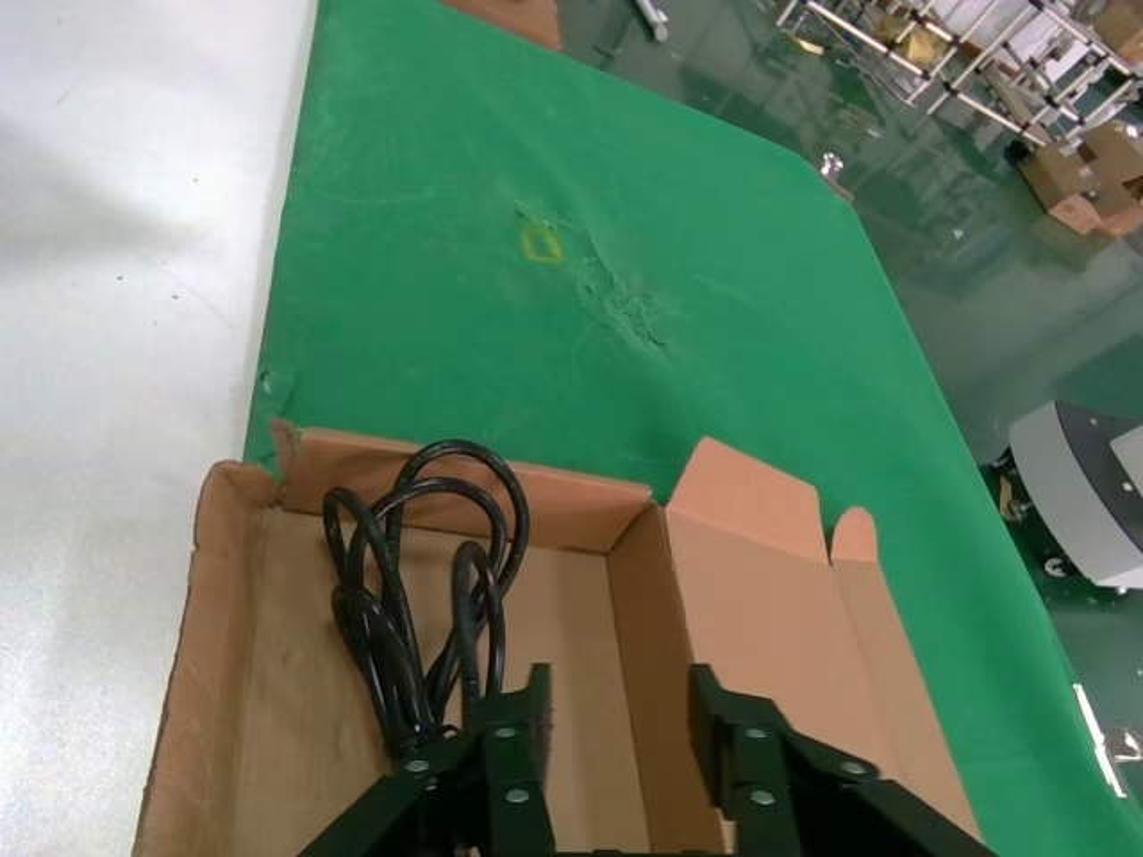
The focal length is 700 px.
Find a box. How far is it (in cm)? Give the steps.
Pixel: (1065, 186)
Edge pixels: (1040, 149), (1096, 228)
Apparent size = √((1096 − 1040)² + (228 − 149)²) = 97 px
Real size ≈ 56.2 cm
Depth = focal length × real size / apparent size = 700 × 56.2 / 97 = 405.6 cm
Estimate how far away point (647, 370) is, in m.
0.484
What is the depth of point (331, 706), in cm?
28.6
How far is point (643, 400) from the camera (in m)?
0.467
